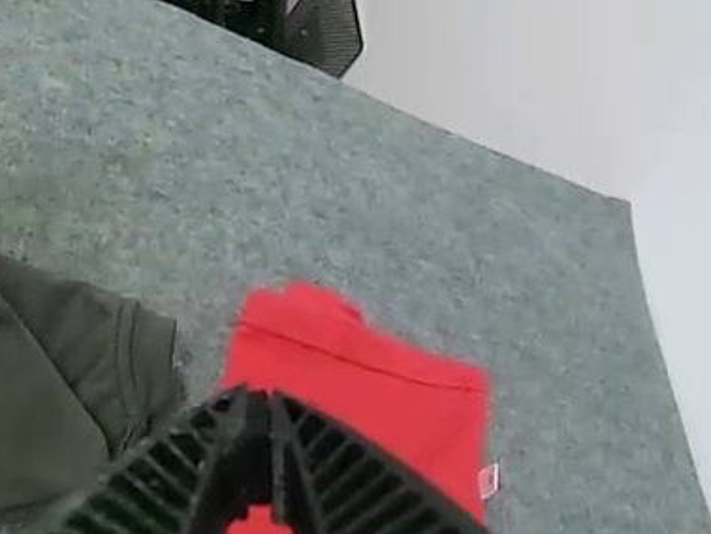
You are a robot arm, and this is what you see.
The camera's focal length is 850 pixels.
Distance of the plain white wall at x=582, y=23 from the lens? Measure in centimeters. 88.2
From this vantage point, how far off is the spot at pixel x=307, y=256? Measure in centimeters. 52.2
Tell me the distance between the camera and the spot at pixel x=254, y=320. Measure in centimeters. 43.7
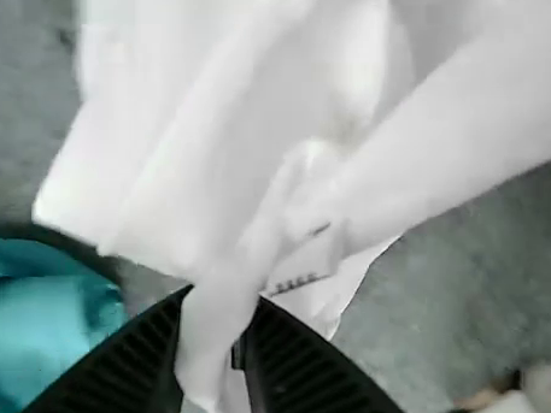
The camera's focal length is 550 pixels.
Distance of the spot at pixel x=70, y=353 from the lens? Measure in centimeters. 19.2
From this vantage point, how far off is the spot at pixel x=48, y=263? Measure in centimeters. 20.4
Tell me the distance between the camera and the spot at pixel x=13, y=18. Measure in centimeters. 18.2
